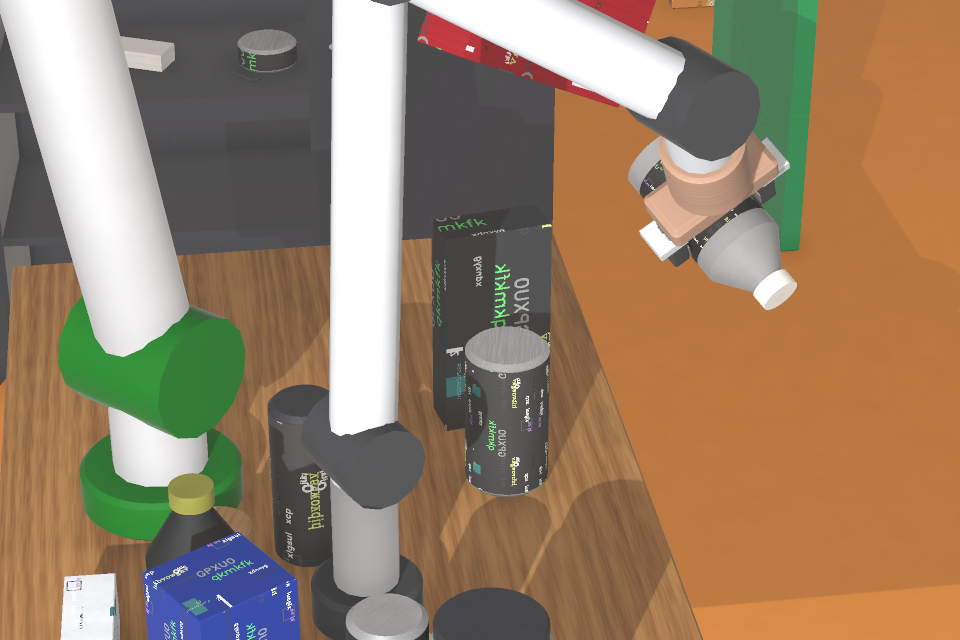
1. How far from the camera would you say the box located at (484, 290) is?
~1.87 meters
2. Please tell me the depth of the can located at (298, 481) as seen from the camera.
~1.72 meters
3. The can located at (298, 481) and the spot at (382, 354): distance?
~0.18 meters
4. Depth estimate for the spot at (168, 186), please.
~3.51 meters
